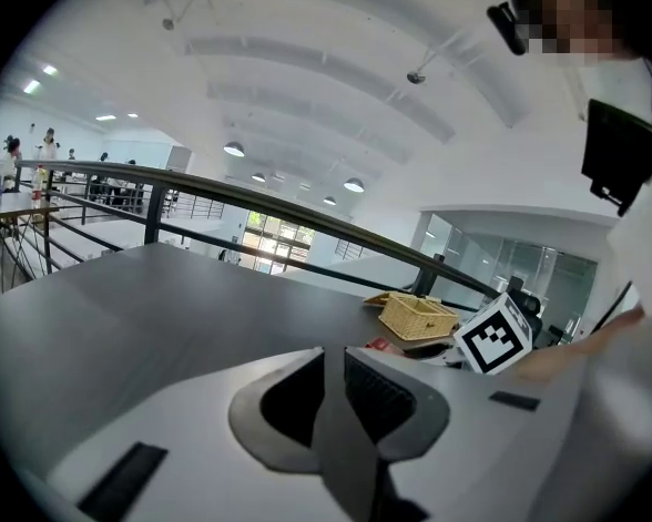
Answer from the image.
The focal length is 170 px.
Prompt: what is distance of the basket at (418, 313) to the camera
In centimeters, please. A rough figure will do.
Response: Close to 40 cm.

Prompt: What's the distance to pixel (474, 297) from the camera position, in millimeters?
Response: I'd estimate 3111 mm.

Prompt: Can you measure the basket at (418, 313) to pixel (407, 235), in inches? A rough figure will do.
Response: ~151 in

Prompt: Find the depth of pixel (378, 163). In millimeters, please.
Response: That's 4479 mm.

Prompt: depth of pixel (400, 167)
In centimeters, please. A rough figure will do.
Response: 417 cm or so.

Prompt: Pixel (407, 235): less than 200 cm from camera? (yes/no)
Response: No

